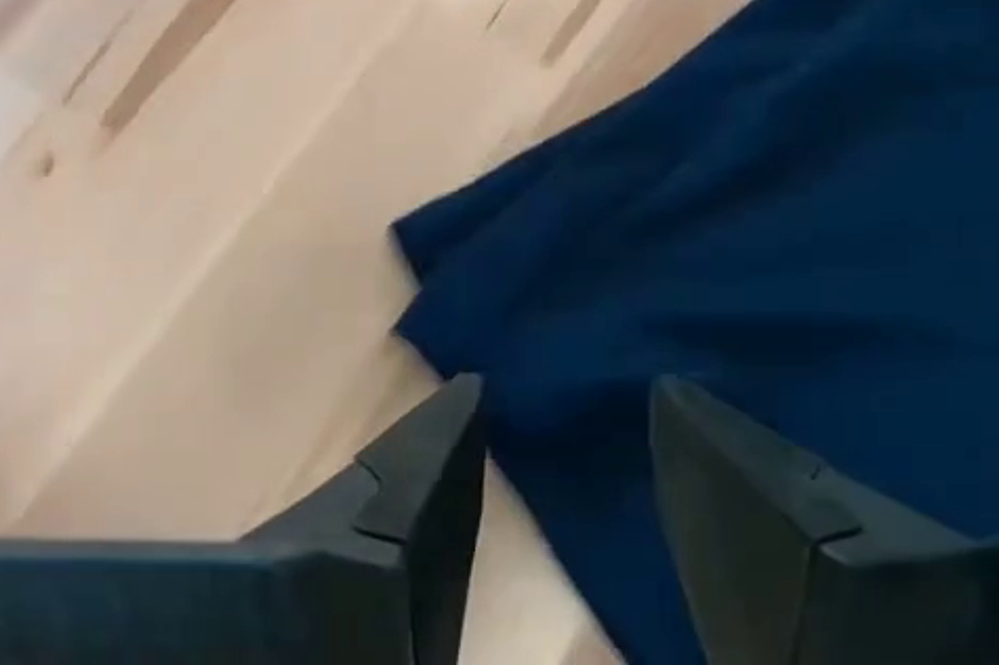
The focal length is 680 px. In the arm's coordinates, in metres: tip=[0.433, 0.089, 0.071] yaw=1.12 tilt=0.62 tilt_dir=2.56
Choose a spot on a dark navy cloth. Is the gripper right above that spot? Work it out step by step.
Dark navy cloth: at (852, 230)
Spot straight below the gripper: (526, 436)
Gap right in the image ≈ 0.100 m
Gap up in the image ≈ 0.062 m
Image right, in the arm's axes = (cos(yaw), sin(yaw)) = (cos(1.12), sin(1.12)) = (0.436, 0.900)
Image up, in the arm's axes = (-sin(yaw), cos(yaw)) = (-0.900, 0.436)
Move = gap right · image right + gap up · image up = 0.100 · (0.436, 0.900) + 0.062 · (-0.900, 0.436) = (-0.012, 0.117) m
Target = tip + move = (0.433, 0.089) + (-0.012, 0.117) = (0.421, 0.206) m
Distance to move = √((-0.012)² + 0.117²) = 0.118 m
Lined up (within 0.02 m)? 0.118 ≥ 0.02, so no
